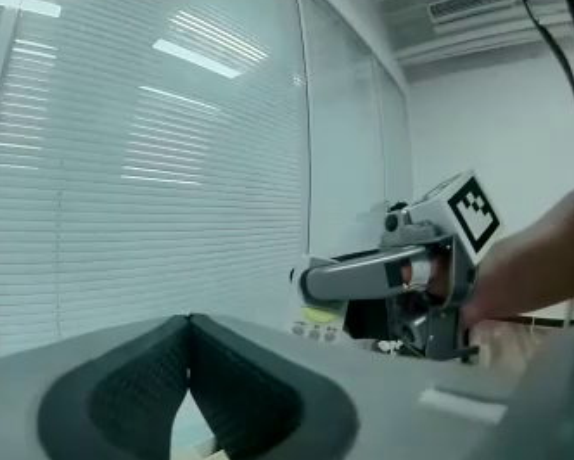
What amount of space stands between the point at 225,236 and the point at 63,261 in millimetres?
462

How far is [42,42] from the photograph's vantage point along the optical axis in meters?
0.289

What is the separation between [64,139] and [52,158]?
0.050 meters

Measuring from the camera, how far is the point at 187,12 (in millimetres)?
575

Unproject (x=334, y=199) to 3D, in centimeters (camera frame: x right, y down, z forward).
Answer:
(23.4, -14.4, 132.4)

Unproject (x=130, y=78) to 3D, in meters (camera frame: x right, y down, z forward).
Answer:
(-0.353, -0.367, 0.475)

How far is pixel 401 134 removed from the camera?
2.468 m

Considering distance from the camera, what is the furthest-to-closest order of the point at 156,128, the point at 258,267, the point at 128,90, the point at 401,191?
1. the point at 401,191
2. the point at 258,267
3. the point at 156,128
4. the point at 128,90

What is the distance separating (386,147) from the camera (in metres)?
2.017

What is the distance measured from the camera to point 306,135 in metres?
1.092

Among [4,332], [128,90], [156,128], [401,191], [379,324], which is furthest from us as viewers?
[401,191]

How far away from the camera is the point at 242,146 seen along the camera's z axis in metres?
0.800

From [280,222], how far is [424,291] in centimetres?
76.5

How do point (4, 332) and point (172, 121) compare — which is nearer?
point (4, 332)

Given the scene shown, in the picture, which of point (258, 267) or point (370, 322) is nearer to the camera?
point (370, 322)

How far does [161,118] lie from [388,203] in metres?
1.866

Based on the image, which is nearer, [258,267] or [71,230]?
[71,230]

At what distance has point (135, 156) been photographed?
0.518 m

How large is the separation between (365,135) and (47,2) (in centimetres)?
171.5

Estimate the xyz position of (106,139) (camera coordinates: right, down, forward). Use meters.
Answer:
(-0.389, -0.200, 0.453)

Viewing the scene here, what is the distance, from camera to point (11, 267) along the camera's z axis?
32.1 centimetres

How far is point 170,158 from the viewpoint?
596mm

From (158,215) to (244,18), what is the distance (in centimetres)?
78.3
